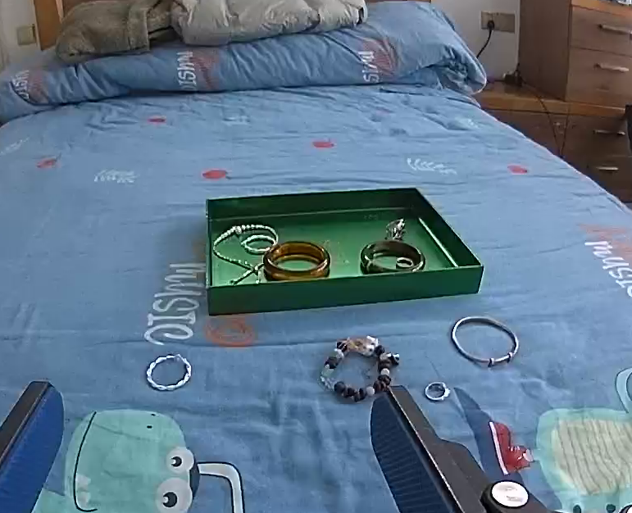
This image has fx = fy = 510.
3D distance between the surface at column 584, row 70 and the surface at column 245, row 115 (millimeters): 1386
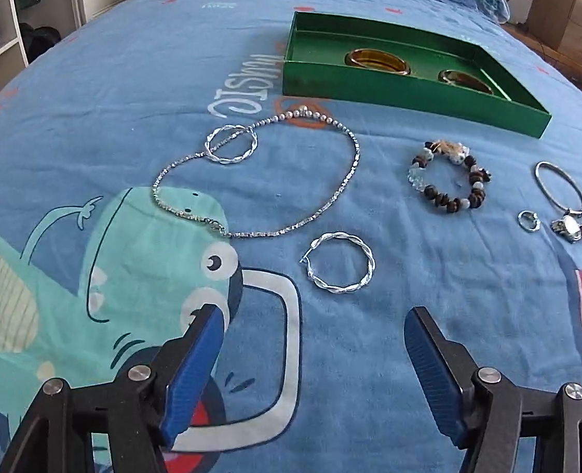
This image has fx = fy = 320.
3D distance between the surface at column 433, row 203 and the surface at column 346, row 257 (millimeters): 77
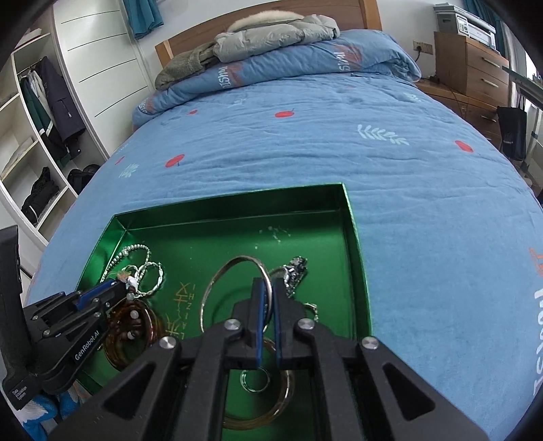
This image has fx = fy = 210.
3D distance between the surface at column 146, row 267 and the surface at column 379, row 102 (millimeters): 581
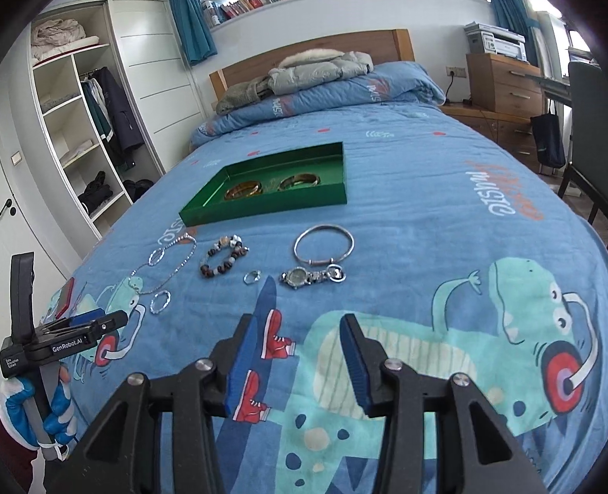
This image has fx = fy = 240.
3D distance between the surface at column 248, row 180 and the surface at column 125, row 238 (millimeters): 376
